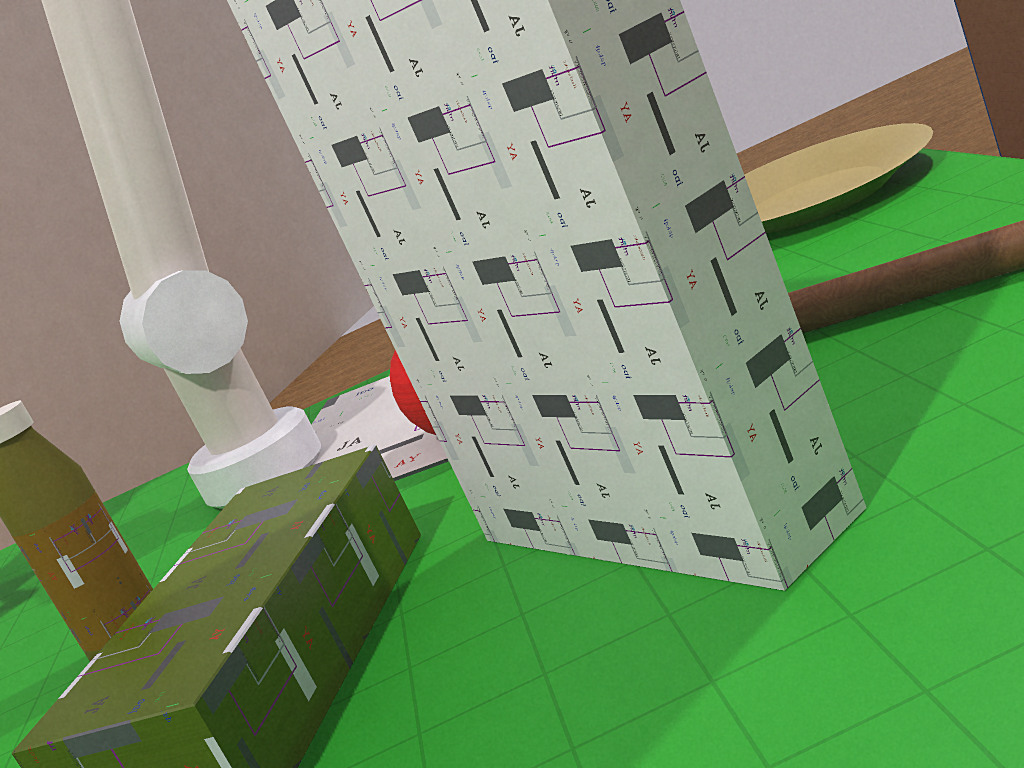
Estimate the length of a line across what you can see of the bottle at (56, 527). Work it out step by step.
Actual size ≈ 4.7 cm
Edge pixels: (21, 549), (100, 501)
Size in the image = √((100 - 21)² + (549 - 501)²) = 92 px
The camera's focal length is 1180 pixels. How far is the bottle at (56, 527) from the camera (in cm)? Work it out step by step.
Distance from the camera = focal length · actual size / size in the image = 1180 · 4.7 / 92 = 60.3 cm
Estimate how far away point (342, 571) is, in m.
0.55
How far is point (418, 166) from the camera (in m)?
0.48
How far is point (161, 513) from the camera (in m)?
0.90
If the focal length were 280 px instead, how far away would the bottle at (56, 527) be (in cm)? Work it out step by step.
Distance from the camera = focal length · actual size / size in the image = 280 · 4.7 / 92 = 14.3 cm
